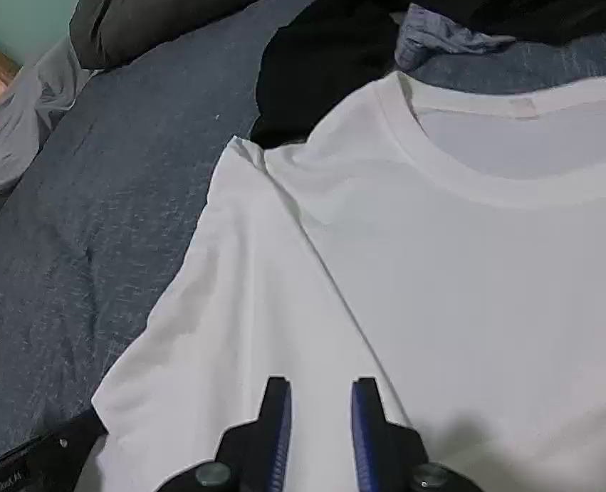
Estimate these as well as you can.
Which would the camera see as farther away: pixel (342, 430) or pixel (108, 471)?
Pixel (108, 471).
I'd like the distance from the camera to pixel (486, 52). In centimeters, please. Round it.
About 29 cm.
Quick one: depth of pixel (379, 448)? In centimeters, please. Round it.
About 9 cm.
Estimate how far from the lens pixel (538, 440) is. In centimeters, please. Round it.
About 13 cm.
please estimate depth for pixel (584, 265)
In centimeters, please. Round it.
About 16 cm.
What's the depth of pixel (6, 322) in this frame? In centimeters, please. Round it.
About 48 cm.
